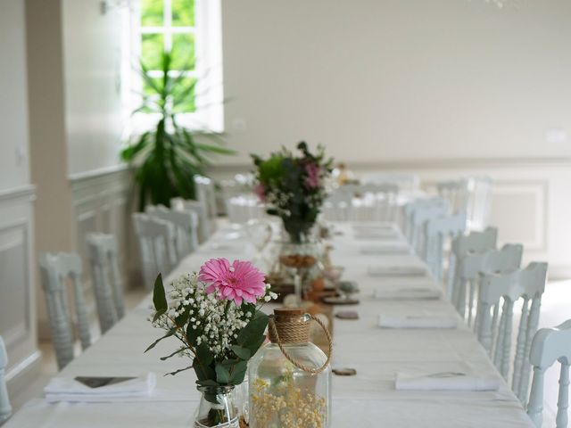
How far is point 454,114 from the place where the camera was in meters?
8.48

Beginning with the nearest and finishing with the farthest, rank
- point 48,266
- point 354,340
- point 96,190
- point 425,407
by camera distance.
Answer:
point 425,407, point 354,340, point 48,266, point 96,190

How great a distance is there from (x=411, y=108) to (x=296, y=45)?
1156 mm

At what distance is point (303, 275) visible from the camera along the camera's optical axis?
3.61 meters

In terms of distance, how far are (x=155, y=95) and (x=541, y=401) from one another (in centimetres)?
666

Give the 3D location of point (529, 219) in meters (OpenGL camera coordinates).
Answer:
(2.18, -0.05, -8.55)

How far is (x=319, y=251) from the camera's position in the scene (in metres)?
3.71

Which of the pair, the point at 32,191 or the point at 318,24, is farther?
the point at 318,24

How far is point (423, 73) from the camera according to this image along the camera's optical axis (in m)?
8.45

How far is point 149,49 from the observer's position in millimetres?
8523

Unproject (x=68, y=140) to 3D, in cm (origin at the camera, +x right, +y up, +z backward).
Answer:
(-141, 48, -622)

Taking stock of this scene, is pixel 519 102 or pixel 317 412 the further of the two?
pixel 519 102

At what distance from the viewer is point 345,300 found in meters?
3.44

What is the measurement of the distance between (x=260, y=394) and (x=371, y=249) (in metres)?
3.12

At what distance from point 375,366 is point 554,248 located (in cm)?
634

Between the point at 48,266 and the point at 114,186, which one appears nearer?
the point at 48,266

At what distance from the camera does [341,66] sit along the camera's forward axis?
8453 mm

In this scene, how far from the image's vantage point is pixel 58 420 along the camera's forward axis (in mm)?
2092

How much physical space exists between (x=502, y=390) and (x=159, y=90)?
5.97 meters

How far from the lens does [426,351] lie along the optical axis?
2711 millimetres

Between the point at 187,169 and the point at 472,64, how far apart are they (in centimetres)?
266

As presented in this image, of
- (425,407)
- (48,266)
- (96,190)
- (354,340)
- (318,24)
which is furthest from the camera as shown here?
(318,24)

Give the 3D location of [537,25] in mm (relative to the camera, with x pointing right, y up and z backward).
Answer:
(2199, 1646, -8367)
